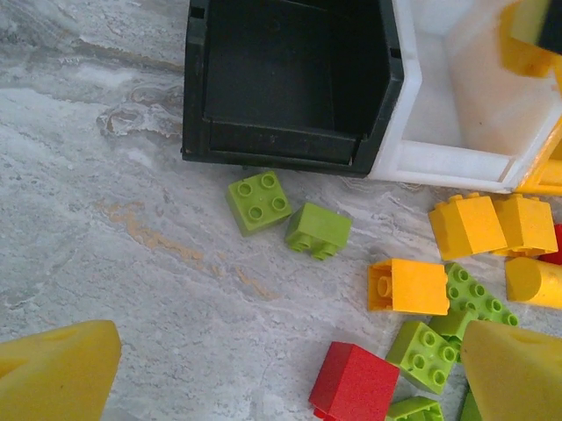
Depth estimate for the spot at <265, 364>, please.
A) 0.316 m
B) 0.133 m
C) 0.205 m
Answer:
C) 0.205 m
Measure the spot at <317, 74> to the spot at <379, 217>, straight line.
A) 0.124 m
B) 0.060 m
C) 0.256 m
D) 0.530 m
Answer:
A) 0.124 m
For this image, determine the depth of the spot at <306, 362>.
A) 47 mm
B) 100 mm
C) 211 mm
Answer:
C) 211 mm
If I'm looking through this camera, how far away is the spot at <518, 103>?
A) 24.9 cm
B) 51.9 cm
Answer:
A) 24.9 cm
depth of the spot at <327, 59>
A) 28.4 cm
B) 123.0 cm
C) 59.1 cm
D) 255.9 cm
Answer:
A) 28.4 cm
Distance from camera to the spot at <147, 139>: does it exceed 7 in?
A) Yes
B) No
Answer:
A) Yes
